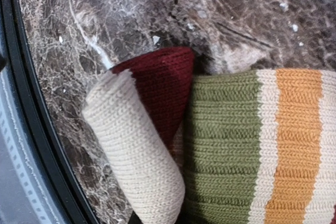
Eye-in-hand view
Prompt: What's the straight-line gap from fingertip to the striped sock seen at x=256, y=170?
Response: My estimate: 1.6 inches.

